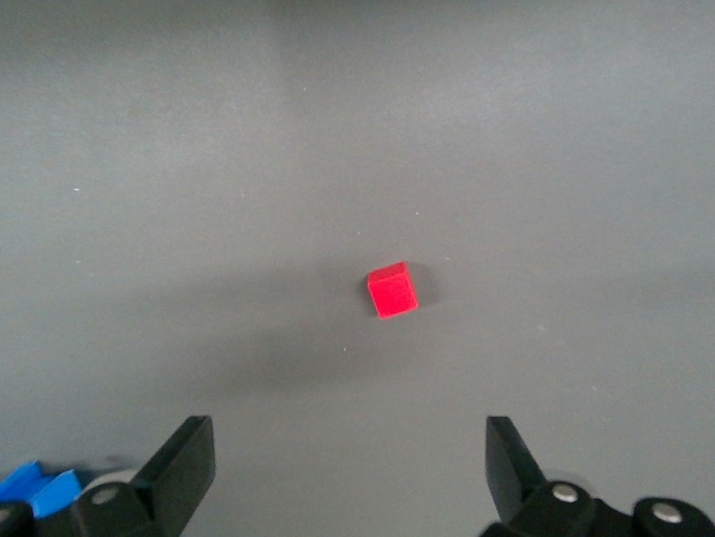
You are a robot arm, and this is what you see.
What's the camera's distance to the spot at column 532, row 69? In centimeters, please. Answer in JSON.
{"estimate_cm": 37.9}
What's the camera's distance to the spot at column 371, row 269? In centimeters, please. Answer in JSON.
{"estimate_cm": 43.1}
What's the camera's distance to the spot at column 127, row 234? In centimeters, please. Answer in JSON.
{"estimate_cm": 44.0}
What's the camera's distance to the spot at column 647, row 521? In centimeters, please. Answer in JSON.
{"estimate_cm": 9.2}
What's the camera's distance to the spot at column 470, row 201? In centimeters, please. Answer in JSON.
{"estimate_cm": 40.9}
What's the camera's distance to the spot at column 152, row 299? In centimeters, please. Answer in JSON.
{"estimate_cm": 45.4}
